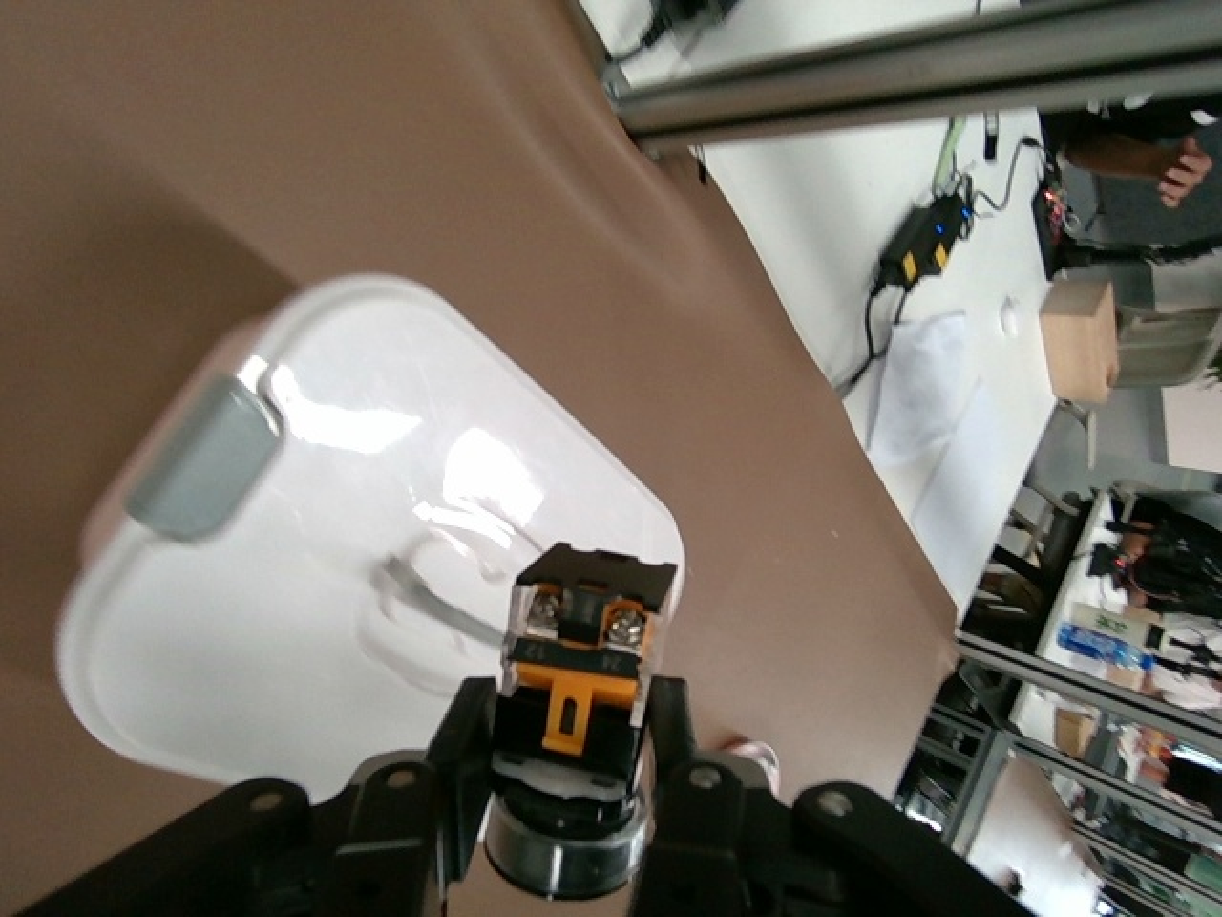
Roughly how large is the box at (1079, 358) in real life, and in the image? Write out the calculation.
Real size ≈ 23.1 cm
Endpoints: (1079, 281), (1079, 400)
Size in pixels = 400 − 281 = 119 px
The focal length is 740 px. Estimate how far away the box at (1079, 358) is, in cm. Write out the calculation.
Depth = focal length × real size ÷ size in pixels = 740 × 23.1 ÷ 119 = 143.6 cm
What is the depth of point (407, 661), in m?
0.373
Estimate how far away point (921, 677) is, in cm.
126.1
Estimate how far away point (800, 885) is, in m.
0.105
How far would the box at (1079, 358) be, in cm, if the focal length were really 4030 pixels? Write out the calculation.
Depth = focal length × real size ÷ size in pixels = 4030 × 23.1 ÷ 119 = 782.3 cm
